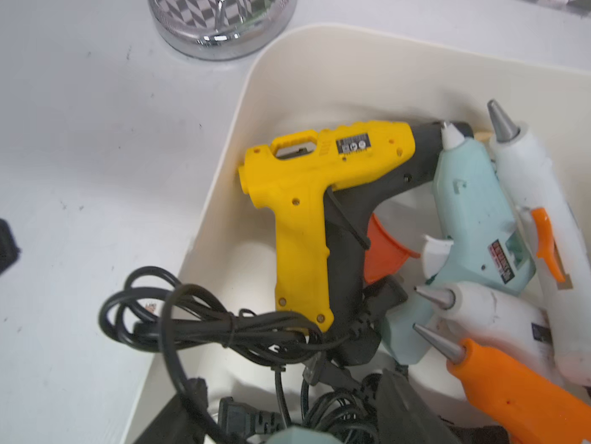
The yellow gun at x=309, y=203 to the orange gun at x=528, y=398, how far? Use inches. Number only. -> 5.2
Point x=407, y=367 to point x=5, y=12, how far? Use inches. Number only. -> 18.5
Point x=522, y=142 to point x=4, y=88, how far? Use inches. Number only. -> 16.1
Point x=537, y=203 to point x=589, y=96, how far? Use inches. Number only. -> 2.8
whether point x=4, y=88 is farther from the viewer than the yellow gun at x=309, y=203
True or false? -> True.
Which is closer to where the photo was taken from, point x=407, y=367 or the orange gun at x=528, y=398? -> orange gun at x=528, y=398
